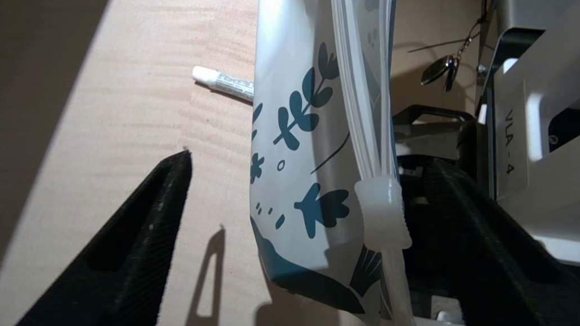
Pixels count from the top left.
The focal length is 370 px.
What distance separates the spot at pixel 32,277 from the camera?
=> About 19.5 cm.
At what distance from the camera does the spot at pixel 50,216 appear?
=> Depth: 20.7 cm.
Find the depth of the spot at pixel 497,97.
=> It's about 37.8 cm away.
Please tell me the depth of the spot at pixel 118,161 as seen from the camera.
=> The spot at pixel 118,161 sits about 22.1 cm away.
